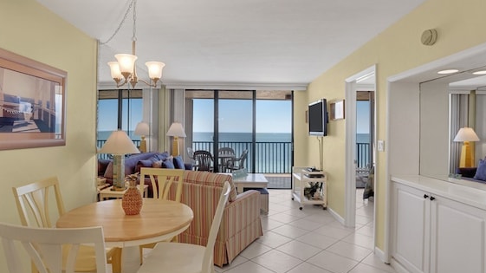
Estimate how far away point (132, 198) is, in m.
1.875
